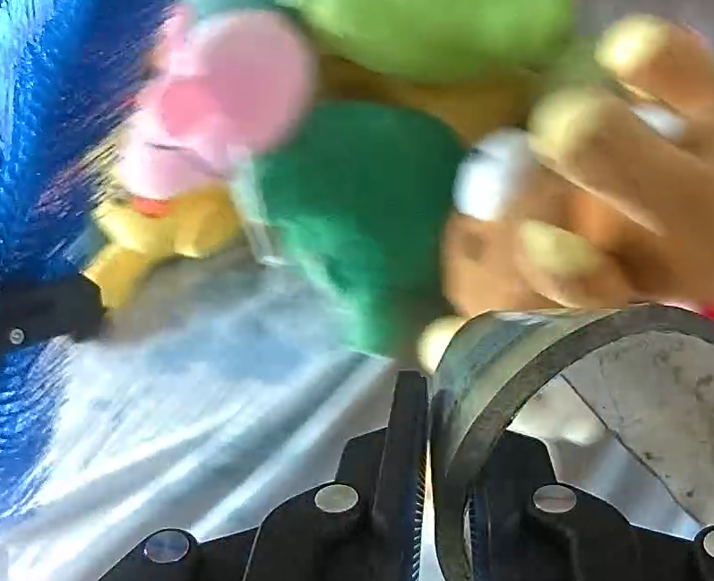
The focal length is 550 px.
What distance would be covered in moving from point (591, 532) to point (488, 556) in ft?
0.05

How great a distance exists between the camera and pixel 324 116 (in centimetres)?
29.4

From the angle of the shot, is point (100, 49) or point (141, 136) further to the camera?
point (141, 136)

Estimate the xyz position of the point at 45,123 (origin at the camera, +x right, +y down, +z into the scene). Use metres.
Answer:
(-0.104, -0.051, 0.155)

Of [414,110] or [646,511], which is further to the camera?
[414,110]

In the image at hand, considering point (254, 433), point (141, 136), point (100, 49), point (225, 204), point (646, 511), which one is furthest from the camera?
point (225, 204)

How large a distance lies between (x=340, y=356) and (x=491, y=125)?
170 millimetres

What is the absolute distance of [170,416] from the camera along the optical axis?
14.39 inches

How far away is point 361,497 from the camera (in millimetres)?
84

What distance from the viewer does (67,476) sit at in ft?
1.20

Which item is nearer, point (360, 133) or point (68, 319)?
point (68, 319)

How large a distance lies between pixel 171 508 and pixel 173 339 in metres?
0.13

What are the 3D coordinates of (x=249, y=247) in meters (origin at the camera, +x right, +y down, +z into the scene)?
(-0.087, -0.033, 0.438)

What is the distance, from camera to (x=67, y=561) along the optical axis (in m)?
0.32

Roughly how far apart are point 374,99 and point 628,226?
0.606ft

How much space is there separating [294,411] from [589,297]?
205mm

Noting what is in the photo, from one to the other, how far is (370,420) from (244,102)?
187 millimetres

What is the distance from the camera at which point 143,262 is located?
0.44 m

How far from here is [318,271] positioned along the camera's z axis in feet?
1.06

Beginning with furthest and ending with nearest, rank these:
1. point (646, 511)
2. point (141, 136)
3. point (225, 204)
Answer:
point (225, 204)
point (141, 136)
point (646, 511)

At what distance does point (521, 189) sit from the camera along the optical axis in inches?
9.44

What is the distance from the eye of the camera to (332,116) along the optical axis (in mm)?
296

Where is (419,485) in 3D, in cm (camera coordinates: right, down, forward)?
(1.0, 3.3, 8.8)
